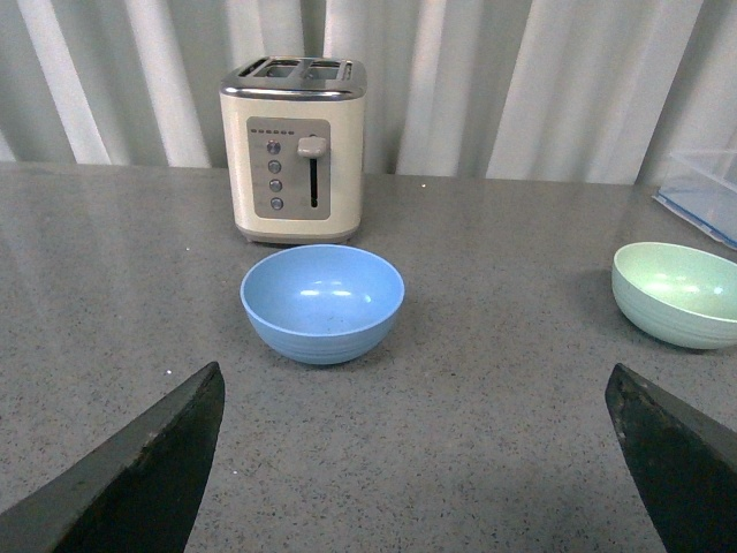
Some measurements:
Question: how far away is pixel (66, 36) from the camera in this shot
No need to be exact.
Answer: About 649mm.

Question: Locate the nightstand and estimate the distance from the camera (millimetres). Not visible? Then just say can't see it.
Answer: can't see it

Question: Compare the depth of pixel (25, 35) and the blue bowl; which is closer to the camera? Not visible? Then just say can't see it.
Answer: The blue bowl.

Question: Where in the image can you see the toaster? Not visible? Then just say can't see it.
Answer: (294, 156)

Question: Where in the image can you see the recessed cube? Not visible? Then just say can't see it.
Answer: can't see it

